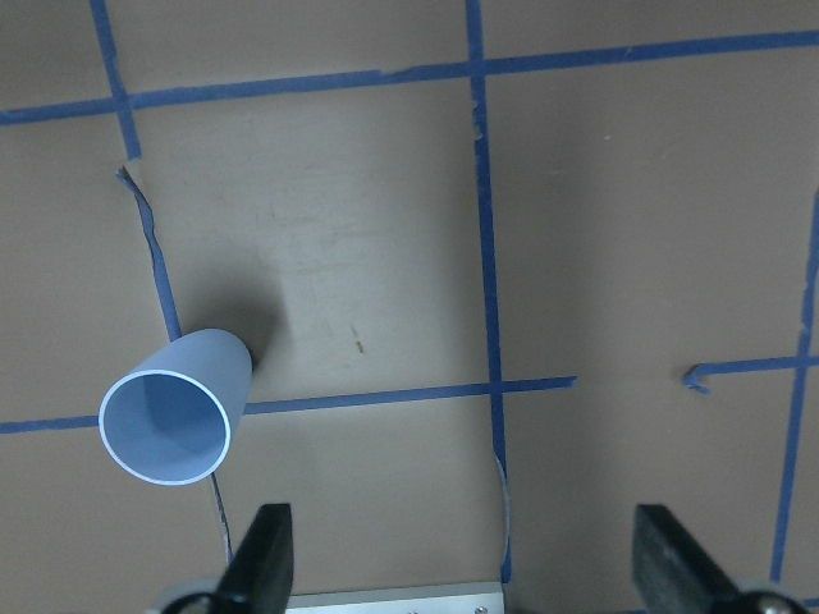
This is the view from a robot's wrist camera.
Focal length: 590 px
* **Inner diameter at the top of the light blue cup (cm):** 7.3
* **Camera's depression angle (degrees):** 71
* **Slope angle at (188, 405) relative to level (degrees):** 76
